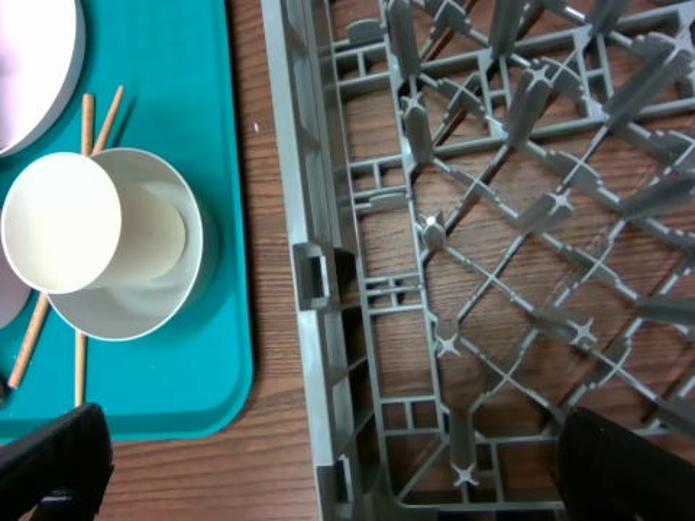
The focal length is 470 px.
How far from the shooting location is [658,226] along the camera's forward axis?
9.85 inches

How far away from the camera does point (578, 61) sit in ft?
0.87

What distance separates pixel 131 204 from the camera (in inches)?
9.83

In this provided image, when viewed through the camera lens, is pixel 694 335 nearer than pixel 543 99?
No

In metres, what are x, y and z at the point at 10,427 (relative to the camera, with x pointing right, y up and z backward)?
(-0.253, -0.126, -0.341)

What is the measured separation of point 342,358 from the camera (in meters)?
0.23

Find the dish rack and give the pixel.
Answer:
(539, 217)

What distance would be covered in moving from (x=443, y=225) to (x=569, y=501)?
20.4 centimetres

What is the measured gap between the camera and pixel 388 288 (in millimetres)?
283

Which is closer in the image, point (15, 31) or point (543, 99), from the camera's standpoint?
point (543, 99)

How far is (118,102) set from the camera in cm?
33.3

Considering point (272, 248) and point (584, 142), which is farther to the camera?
point (272, 248)

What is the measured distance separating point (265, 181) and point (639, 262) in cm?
23.0

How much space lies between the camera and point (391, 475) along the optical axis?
279 millimetres

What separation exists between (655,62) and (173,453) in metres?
0.35

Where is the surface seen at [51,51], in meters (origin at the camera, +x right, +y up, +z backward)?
(-0.231, 0.163, -0.354)

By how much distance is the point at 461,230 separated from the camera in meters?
0.29

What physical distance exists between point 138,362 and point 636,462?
324 millimetres
